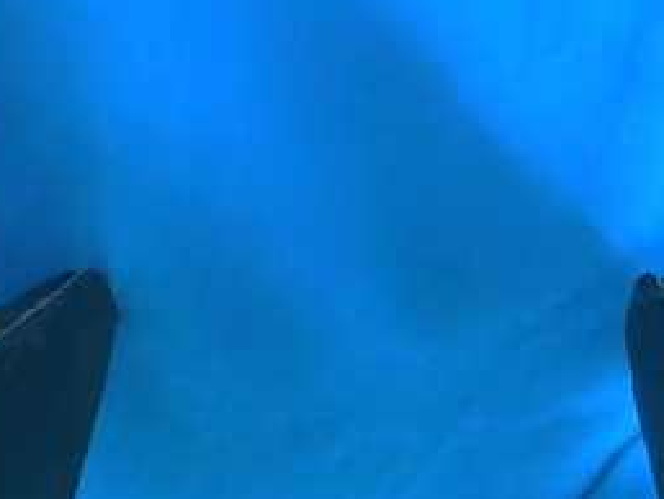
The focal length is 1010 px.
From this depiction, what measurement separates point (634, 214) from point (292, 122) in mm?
56

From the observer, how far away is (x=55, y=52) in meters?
0.144

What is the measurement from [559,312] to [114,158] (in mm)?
73

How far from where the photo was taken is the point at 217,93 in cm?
14.8

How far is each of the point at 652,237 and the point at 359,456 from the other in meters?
0.059

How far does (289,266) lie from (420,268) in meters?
0.020

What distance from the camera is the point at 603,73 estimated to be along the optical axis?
5.96 inches

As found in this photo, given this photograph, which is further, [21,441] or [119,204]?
[119,204]

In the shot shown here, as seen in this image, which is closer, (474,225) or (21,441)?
(21,441)

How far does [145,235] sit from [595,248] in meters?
0.070

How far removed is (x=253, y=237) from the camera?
15.4cm

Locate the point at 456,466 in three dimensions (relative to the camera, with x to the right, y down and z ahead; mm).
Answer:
(21, 36, 167)

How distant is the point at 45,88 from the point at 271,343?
2.01 inches

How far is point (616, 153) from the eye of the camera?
6.07 inches

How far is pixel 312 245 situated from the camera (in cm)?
15.5

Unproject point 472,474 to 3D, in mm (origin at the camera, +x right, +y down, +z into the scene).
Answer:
(23, 37, 168)

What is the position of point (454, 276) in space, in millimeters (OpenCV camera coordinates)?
(19, 4, 157)

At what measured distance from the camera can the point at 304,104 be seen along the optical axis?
14.9cm

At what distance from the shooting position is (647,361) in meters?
0.147

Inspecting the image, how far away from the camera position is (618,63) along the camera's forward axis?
0.497ft
